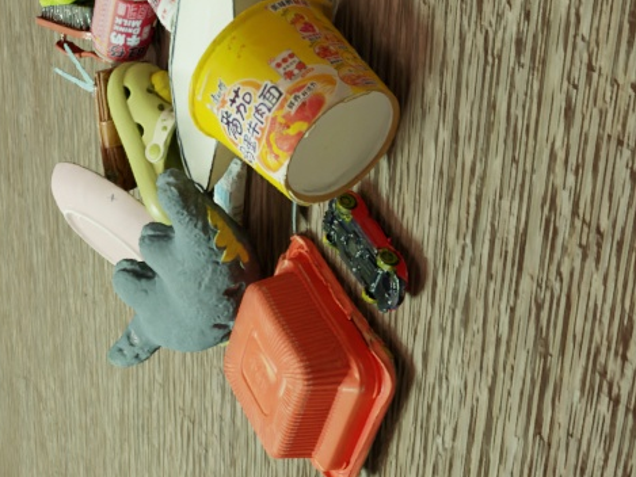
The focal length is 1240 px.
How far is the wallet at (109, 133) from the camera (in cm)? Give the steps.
Edges: (96, 71), (122, 189)
Physical span ~ 12.7 cm
Span in pixels = sqrt((122 - 96)**2 + (189 - 71)**2) = 121 px
Distance = focal length * physical span / span in pixels = 1240 * 12.7 / 121 = 130.1 cm
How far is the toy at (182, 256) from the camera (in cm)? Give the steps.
Edges: (205, 191), (119, 366)
Physical span ~ 18.5 cm
Span in pixels = sqrt((205 - 119)**2 + (366 - 191)**2) = 195 px
Distance = focal length * physical span / span in pixels = 1240 * 18.5 / 195 = 117.6 cm
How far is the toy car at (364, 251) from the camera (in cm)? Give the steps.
Edges: (329, 201), (402, 303)
Physical span ~ 9.9 cm
Span in pixels = sqrt((402 - 329)**2 + (303 - 201)**2) = 125 px
Distance = focal length * physical span / span in pixels = 1240 * 9.9 / 125 = 98.2 cm
